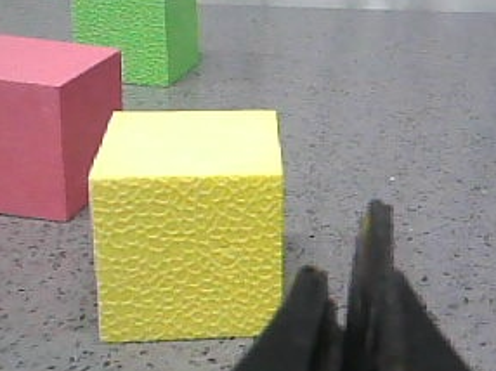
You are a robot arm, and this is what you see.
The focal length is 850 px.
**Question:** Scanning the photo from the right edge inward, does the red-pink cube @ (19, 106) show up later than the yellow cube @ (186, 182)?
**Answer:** yes

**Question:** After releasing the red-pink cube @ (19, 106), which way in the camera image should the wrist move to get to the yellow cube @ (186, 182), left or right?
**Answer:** right

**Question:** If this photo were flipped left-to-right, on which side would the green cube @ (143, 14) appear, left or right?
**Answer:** right

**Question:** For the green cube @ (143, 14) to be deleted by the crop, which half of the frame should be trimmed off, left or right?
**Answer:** left

